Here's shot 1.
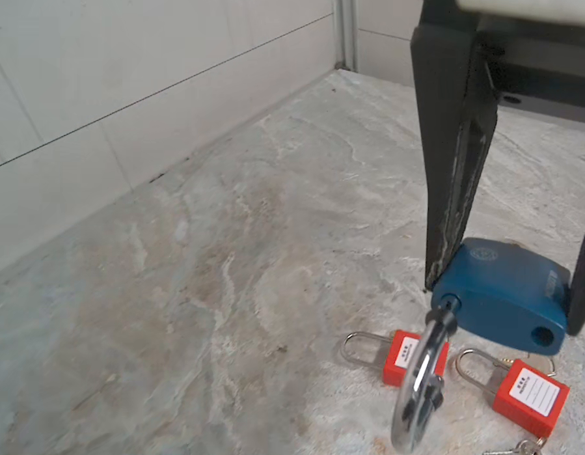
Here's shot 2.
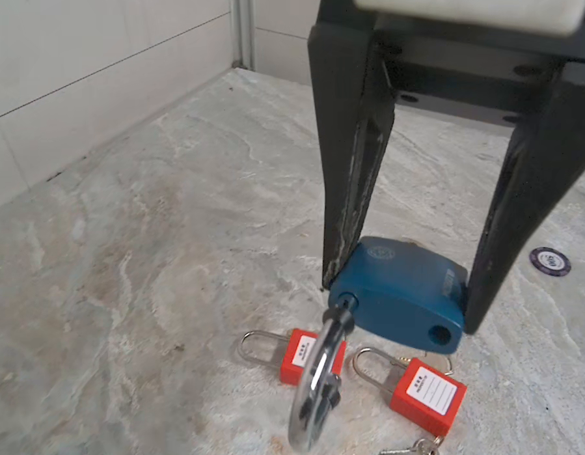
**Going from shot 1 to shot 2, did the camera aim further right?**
yes

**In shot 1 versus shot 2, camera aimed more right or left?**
left

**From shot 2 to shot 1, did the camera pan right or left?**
left

